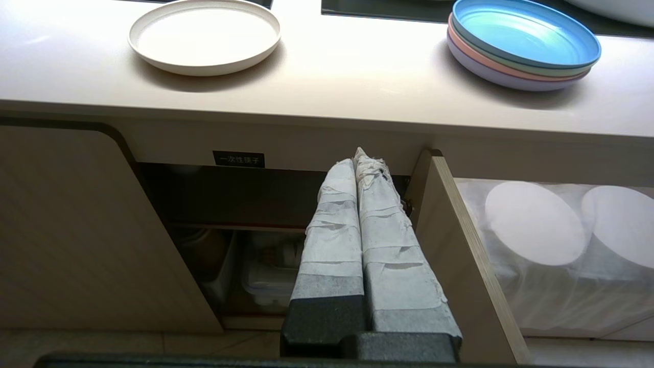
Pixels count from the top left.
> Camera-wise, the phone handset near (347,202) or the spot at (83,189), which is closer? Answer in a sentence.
This photo doesn't show any phone handset.
> camera to the spot at (55,256) distance pls
In centimeters, please. Tell me briefly.
Somewhere near 63.2 cm.
> Farther one, the spot at (266,326) or the spot at (191,56)? Answer in a sentence.
The farther one is the spot at (266,326).
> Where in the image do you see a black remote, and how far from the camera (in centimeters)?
The camera can't see the black remote from here.
> What is the distance between the camera and the open cabinet near (240,240) in centimeters? Answer in a sentence.
It's 99.6 cm away.
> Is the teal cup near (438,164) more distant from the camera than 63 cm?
I don't see the teal cup anywhere in the frame.
